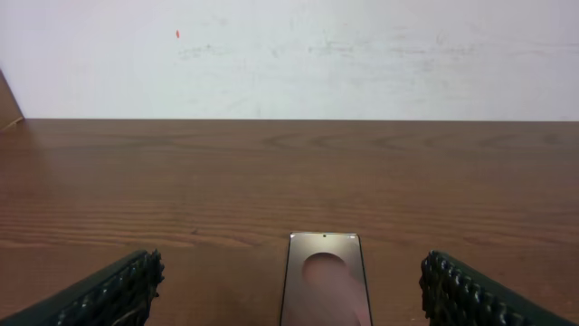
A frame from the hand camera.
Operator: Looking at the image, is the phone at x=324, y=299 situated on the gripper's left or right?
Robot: right
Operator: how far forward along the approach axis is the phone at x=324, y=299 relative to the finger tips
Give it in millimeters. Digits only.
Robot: 108
